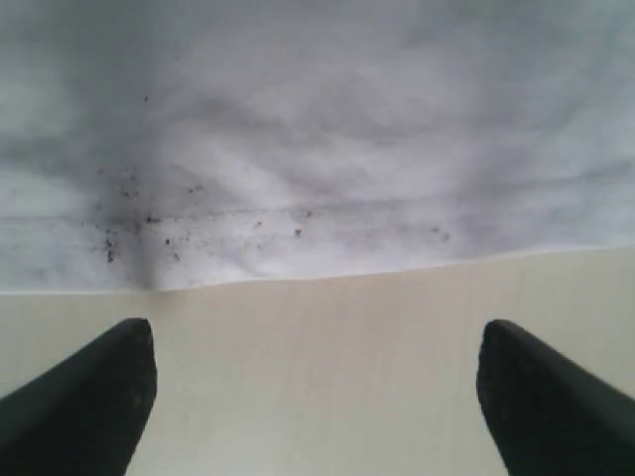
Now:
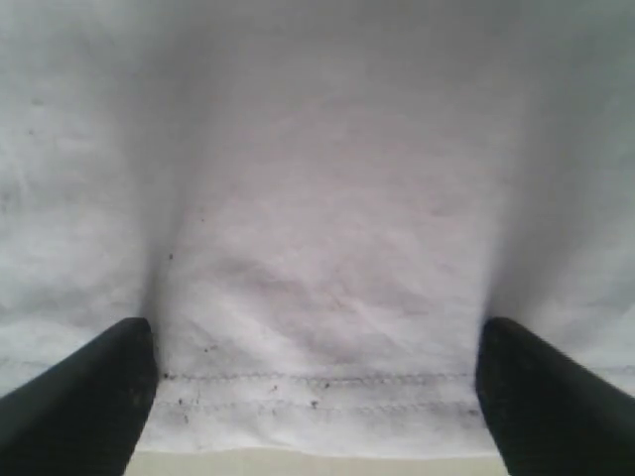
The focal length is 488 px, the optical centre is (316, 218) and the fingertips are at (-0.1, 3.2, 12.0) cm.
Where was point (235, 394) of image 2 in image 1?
[222, 230]
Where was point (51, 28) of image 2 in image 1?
out of view
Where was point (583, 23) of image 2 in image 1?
out of view
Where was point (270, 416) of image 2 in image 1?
[255, 250]
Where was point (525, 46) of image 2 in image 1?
out of view
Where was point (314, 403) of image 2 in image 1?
[297, 231]
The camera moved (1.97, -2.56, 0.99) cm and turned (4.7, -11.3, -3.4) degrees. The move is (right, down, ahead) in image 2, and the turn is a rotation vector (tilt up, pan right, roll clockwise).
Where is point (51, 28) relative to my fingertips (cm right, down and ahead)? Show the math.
In image 1: out of view, so can't triangulate
Depth by eye ≈ 10.8 cm
Right of the camera = (x - centre x) * depth / focal length = (51 - 316) * 10.8 / 488 = -5.9 cm
Down from the camera = (y - centre y) * depth / focal length = (28 - 218) * 10.8 / 488 = -4.2 cm
Offset = (right, down, depth) - fingertips = (-5.9, -4.2, 10.8) - (-0.1, 3.2, 12.0) = (-5.8, -7.4, -1.2) cm
Between the fingers? no
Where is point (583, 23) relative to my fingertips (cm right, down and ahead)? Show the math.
In image 1: out of view, so can't triangulate
Depth by eye ≈ 10.1 cm
Right of the camera = (x - centre x) * depth / focal length = (583 - 316) * 10.1 / 488 = 5.5 cm
Down from the camera = (y - centre y) * depth / focal length = (23 - 218) * 10.1 / 488 = -4.0 cm
Offset = (right, down, depth) - fingertips = (5.5, -4.0, 10.1) - (-0.1, 3.2, 12.0) = (5.6, -7.2, -1.9) cm
Between the fingers? no
